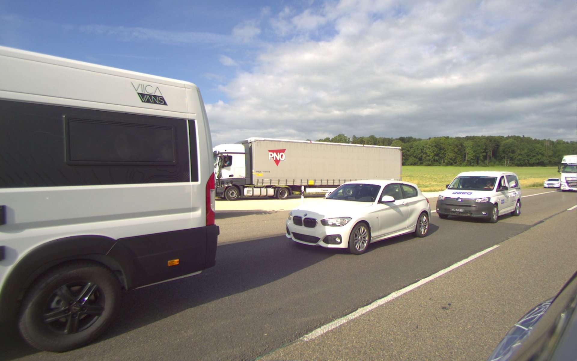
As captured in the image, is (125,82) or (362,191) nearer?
(125,82)

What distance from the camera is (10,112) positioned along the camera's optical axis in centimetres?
237

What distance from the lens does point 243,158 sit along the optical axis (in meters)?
19.7

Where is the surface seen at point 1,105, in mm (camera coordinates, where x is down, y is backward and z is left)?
(-538, -2343, 2219)

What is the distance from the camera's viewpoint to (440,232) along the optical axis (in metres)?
8.04

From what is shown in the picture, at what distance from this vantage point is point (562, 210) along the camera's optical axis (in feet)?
44.8

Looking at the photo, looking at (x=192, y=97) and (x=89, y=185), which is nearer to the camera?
(x=89, y=185)

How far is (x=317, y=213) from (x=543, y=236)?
626 centimetres

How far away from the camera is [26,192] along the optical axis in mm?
2334

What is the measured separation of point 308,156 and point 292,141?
1647 mm

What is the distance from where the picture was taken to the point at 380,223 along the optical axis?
619 cm

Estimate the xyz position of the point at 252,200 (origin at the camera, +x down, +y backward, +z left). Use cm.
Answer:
(147, -1956, 208)

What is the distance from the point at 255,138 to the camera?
2004 centimetres

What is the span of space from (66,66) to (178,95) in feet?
3.25

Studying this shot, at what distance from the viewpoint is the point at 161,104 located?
3098mm

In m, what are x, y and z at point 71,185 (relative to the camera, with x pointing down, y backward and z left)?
(0.07, -2.54, 1.81)

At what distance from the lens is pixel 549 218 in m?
10.9

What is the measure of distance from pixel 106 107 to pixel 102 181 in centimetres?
66

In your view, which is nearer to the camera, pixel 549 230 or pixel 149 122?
pixel 149 122

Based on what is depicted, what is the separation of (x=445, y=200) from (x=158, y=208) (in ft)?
33.5

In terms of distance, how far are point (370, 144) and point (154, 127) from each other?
75.3 feet

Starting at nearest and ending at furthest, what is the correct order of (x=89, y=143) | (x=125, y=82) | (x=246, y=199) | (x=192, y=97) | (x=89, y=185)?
(x=89, y=185) → (x=125, y=82) → (x=192, y=97) → (x=89, y=143) → (x=246, y=199)

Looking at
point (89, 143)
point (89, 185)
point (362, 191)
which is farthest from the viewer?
point (362, 191)
